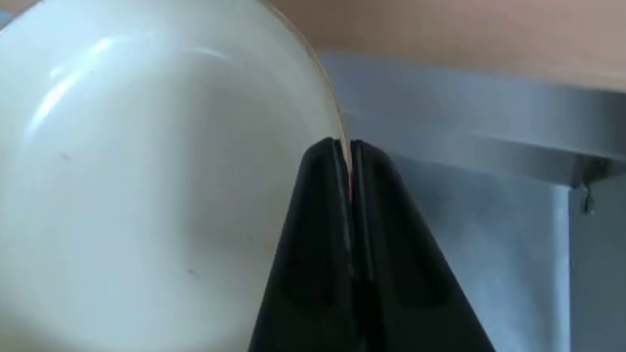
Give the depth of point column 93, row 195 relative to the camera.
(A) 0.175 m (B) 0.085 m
A
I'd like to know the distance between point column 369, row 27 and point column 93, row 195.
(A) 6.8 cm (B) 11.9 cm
B
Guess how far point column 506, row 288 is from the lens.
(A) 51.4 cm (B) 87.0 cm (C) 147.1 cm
B
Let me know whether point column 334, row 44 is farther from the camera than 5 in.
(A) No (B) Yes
B
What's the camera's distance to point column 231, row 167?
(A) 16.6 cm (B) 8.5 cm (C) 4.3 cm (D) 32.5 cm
A
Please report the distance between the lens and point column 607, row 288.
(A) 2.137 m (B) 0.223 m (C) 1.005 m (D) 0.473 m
D
